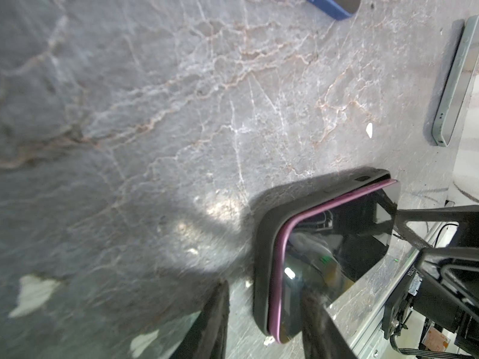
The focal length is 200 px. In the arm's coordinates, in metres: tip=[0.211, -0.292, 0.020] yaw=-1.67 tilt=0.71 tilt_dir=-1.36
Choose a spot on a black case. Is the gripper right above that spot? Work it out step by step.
Black case: at (266, 249)
Going straight down, the gripper lands at: (244, 277)
Offset right in the picture: about 0.006 m
Offset up in the picture: about 0.018 m
Picture right, in the arm's axes = (cos(yaw), sin(yaw)) = (cos(-1.67), sin(-1.67)) = (-0.099, -0.995)
Picture up, in the arm's axes = (-sin(yaw), cos(yaw)) = (0.995, -0.099)
Move = offset right * picture right + offset up * picture up = 0.006 * (-0.099, -0.995) + 0.018 * (0.995, -0.099) = (0.017, -0.008) m
Goal = tip + move = (0.211, -0.292) + (0.017, -0.008) = (0.228, -0.300) m
Distance to move = sqrt(0.017^2 + (-0.008)^2) = 0.019 m
Lined up (within 0.02 m)? 0.019 < 0.02, so yes
